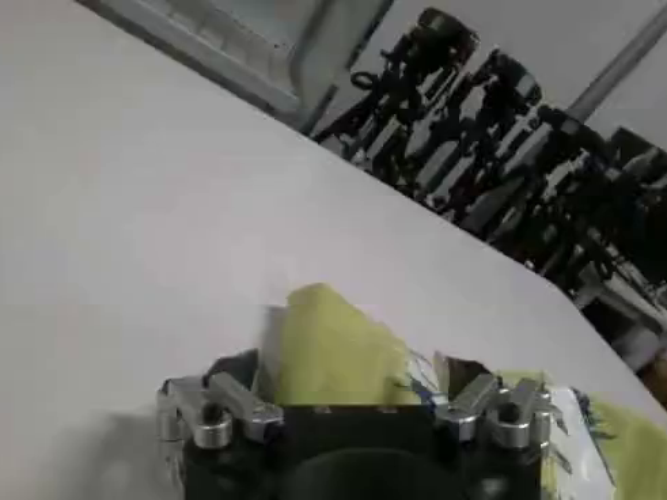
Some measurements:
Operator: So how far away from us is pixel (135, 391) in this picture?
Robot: 174 millimetres, roughly.
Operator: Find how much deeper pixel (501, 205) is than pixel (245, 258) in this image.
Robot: Estimated 1154 millimetres.
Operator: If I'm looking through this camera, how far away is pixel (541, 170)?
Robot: Roughly 1391 millimetres from the viewpoint.
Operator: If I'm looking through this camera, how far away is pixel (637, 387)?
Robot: It's about 631 millimetres away.
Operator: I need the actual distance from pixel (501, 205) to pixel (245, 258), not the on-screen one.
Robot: They're about 1306 millimetres apart.
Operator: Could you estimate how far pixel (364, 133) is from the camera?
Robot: The camera is 1148 millimetres from pixel (364, 133).
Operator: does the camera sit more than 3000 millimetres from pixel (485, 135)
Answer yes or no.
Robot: no
